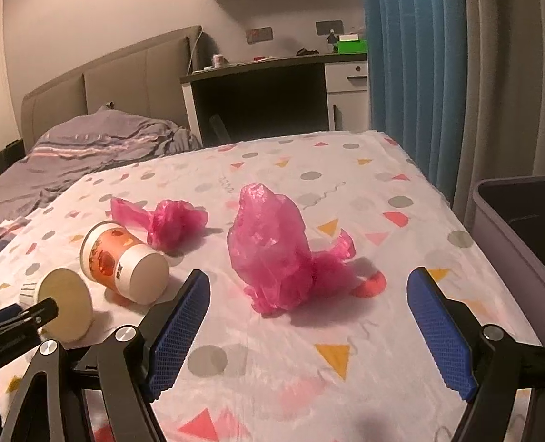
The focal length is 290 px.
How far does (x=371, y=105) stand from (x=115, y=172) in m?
1.085

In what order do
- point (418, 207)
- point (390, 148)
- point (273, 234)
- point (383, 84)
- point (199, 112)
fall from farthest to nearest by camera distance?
point (199, 112) > point (383, 84) > point (390, 148) > point (418, 207) > point (273, 234)

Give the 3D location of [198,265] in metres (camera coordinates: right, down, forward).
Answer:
(-0.079, 0.048, 0.305)

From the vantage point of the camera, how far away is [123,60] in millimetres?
1564

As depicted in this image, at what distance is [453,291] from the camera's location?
214 millimetres

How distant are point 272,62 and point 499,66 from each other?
3.721 ft

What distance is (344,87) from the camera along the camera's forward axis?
126.0 centimetres

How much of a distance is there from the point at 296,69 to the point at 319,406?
4.802ft

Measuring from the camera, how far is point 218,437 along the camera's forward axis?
0.493 ft

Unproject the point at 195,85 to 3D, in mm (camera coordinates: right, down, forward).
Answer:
(-414, -688, 1367)

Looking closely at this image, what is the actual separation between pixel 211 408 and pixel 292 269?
0.118 meters

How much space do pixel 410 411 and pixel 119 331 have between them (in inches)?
6.70

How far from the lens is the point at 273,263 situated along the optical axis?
202 millimetres

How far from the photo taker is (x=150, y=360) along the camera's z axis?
6.9cm

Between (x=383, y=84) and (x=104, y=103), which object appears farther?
(x=104, y=103)

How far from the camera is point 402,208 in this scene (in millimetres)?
337

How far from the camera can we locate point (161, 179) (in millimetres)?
542

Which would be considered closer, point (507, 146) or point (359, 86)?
point (507, 146)

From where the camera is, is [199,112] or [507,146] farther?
[199,112]

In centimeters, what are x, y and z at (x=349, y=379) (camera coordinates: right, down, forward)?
(4.9, 10.9, 17.4)

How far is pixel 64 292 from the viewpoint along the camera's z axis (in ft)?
0.713

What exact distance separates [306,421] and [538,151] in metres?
0.461

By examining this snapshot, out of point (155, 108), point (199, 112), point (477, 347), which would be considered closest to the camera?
point (477, 347)
